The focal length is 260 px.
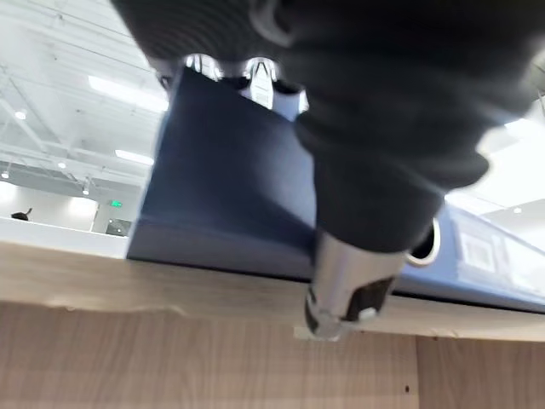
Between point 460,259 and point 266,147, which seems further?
point 460,259

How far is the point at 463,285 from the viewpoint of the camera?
13.5 cm

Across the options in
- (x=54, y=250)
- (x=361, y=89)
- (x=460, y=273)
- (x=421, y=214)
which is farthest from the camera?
(x=460, y=273)

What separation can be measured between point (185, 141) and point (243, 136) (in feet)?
0.069

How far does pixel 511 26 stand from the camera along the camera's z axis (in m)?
0.039

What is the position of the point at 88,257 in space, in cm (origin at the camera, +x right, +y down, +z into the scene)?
(-6.6, 1.6, 9.0)

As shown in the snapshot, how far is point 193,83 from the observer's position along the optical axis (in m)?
0.093

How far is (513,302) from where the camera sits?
0.539 feet

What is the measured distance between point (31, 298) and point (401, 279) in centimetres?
14.1

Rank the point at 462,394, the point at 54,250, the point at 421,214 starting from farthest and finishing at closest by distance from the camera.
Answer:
1. the point at 462,394
2. the point at 54,250
3. the point at 421,214

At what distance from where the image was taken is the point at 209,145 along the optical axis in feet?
0.299

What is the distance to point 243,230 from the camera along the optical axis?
0.285 feet

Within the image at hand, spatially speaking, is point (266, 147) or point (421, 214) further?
point (266, 147)

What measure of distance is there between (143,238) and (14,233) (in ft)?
0.159

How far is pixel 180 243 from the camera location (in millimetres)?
88

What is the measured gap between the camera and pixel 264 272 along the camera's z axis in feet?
0.344

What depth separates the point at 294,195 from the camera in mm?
98

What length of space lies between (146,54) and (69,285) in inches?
3.20

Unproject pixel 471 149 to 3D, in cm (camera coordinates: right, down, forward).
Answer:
(4.3, -1.4, 5.8)

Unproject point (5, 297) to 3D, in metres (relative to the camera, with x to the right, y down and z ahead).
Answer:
(-0.088, 0.028, 0.082)

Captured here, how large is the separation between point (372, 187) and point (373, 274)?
30mm

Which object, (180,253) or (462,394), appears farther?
(462,394)

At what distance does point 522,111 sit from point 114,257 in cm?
12.4
